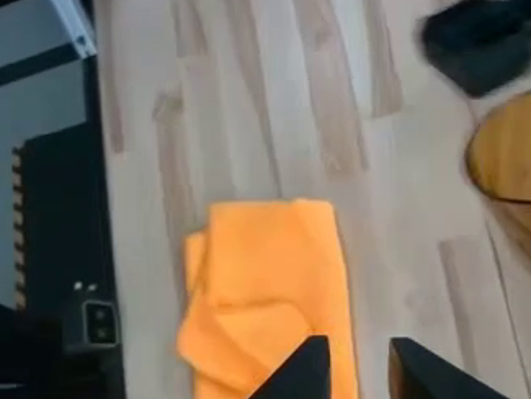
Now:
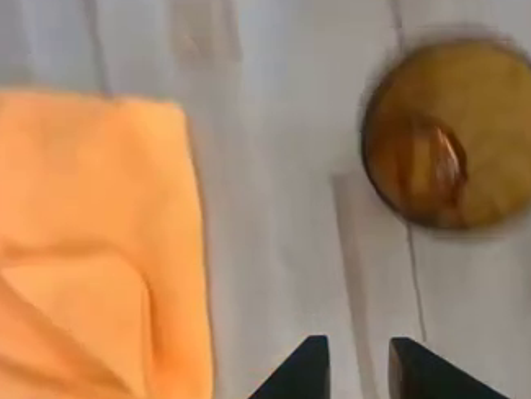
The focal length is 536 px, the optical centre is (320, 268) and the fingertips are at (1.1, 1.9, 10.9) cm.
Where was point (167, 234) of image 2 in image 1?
[323, 288]
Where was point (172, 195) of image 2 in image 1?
[325, 260]
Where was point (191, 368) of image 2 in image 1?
[342, 384]
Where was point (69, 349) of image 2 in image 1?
[258, 371]
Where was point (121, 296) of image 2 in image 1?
[293, 333]
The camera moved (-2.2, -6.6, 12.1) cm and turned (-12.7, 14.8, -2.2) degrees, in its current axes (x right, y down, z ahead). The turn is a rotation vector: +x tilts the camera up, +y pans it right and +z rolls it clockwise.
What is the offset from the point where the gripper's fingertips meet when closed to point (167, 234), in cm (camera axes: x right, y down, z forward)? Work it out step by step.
Match in image 1: (323, 288)
Lens distortion: small
Corrected for the turn = (323, 288) rotated by (12.7, -14.8, 2.2) degrees = (181, 163)
Shift in y = 163 - 234 = -71 px
Pixels from centre = 163 - 268 = -105 px
Depth = (focal length · move down - pixels from centre · move ahead) / shift = (536 · (-6.6) - (-105) · 12.1) / (-71) = (-3537.6 - (-1270.5)) / (-71) = -2267.1 / (-71) = 31.9 cm
Right of the camera = (x - centre x) · depth / focal length = (167 - 320) · 31.9 / 536 = -9.1 cm
Down from the camera = (y - centre y) · depth / focal length = (234 - 268) · 31.9 / 536 = -2.0 cm
Offset = (right, down, depth) - fingertips = (-9.1, -2.0, 31.9) - (1.1, 1.9, 10.9) = (-10.2, -3.9, 21.0) cm
If I closed now, would that point be between the fingertips? no
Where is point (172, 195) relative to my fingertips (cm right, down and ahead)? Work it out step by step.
Match in image 1: (325, 260)
Lens distortion: small
Corrected for the turn = (325, 260) rotated by (12.7, -14.8, 2.2) degrees = (184, 133)
Shift in y = 133 - 195 = -62 px
Pixels from centre = 133 - 268 = -135 px
Depth = (focal length · move down - pixels from centre · move ahead) / shift = (536 · (-6.6) - (-135) · 12.1) / (-62) = (-3537.6 - (-1633.5)) / (-62) = -1904.1 / (-62) = 30.7 cm
Right of the camera = (x - centre x) · depth / focal length = (172 - 320) · 30.7 / 536 = -8.5 cm
Down from the camera = (y - centre y) · depth / focal length = (195 - 268) · 30.7 / 536 = -4.2 cm
Offset = (right, down, depth) - fingertips = (-8.5, -4.2, 30.7) - (1.1, 1.9, 10.9) = (-9.6, -6.1, 19.8) cm
If I closed now, would that point be between the fingertips? no
